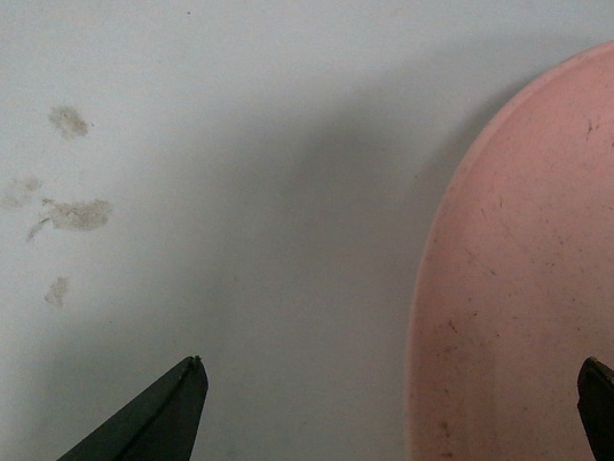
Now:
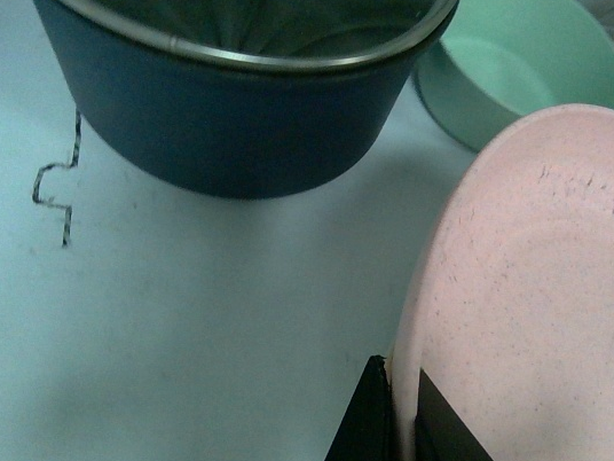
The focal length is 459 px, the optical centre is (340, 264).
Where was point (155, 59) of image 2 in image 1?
out of view
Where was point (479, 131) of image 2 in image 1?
out of view
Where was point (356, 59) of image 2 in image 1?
out of view
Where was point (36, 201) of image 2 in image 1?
out of view
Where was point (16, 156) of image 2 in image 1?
out of view
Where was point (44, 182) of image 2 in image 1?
out of view
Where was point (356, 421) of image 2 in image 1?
on the gripper
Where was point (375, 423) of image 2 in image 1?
on the gripper
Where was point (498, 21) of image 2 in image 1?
out of view
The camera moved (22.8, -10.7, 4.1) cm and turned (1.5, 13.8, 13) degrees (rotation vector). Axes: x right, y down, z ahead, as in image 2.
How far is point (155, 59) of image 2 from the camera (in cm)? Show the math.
Same point in image 1: out of view, so can't triangulate
Depth ≈ 13.2 cm
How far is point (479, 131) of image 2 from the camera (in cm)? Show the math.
Same point in image 1: out of view, so can't triangulate
Depth ≈ 24.9 cm
